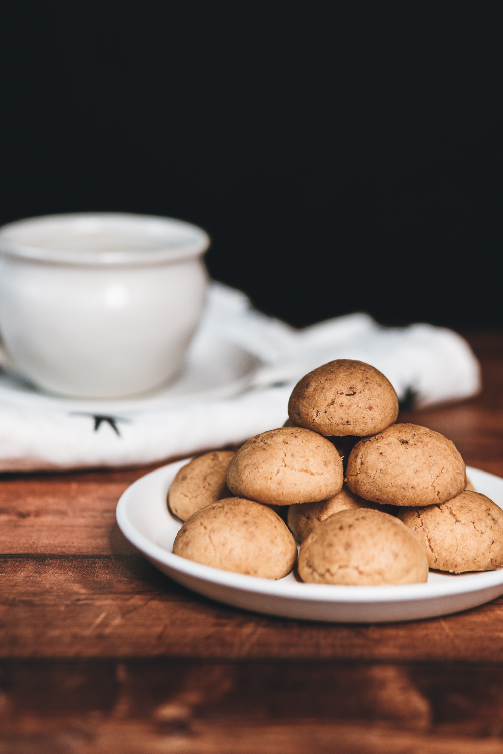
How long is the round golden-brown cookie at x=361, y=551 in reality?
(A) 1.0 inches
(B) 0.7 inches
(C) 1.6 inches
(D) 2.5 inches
C
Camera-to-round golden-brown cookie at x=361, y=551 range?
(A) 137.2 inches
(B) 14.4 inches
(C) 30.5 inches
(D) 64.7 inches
B
